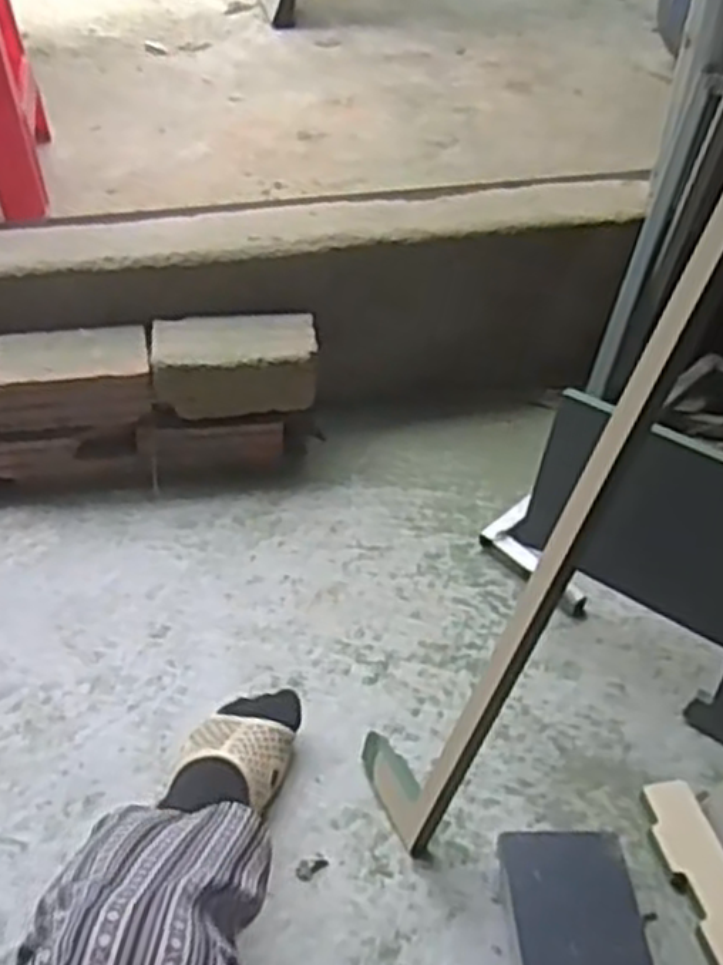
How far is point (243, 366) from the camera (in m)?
1.15
